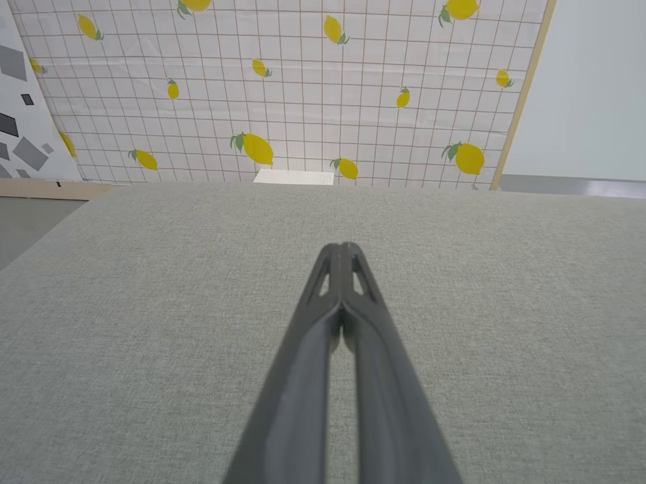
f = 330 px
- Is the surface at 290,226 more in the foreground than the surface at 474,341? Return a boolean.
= false
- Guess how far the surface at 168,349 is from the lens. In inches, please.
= 8.9
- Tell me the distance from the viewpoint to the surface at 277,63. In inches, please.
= 30.7
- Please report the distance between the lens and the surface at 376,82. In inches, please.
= 31.1
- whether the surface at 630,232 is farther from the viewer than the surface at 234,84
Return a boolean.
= false
